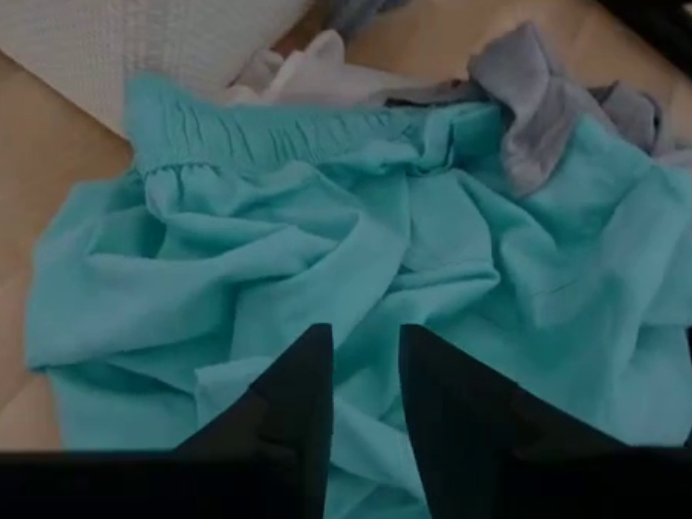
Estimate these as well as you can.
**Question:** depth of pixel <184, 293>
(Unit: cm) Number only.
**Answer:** 18.9

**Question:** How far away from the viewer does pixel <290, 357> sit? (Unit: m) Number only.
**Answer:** 0.086

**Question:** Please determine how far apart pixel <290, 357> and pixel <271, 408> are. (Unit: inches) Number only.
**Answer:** 0.8

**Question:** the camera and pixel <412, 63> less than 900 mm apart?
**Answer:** Yes.

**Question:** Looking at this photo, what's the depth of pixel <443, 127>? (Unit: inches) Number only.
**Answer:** 10.5

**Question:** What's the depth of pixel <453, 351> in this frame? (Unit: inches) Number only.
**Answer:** 3.6

